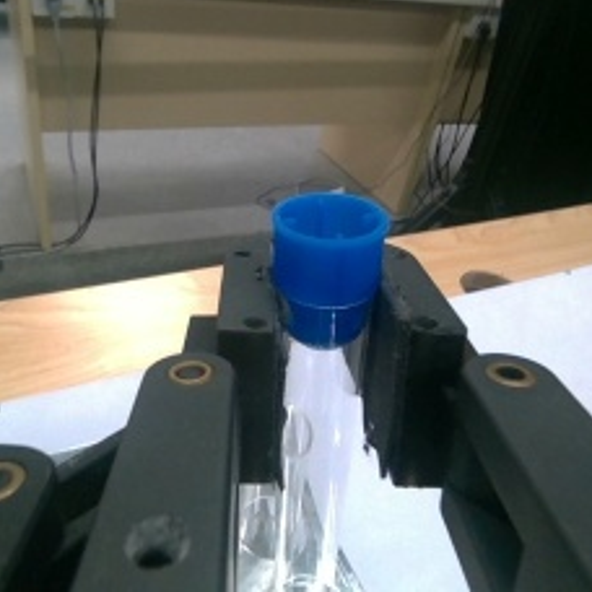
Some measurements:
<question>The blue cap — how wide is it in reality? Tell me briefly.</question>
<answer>Maybe 18 mm.</answer>
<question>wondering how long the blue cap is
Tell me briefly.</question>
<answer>28 mm end to end.</answer>
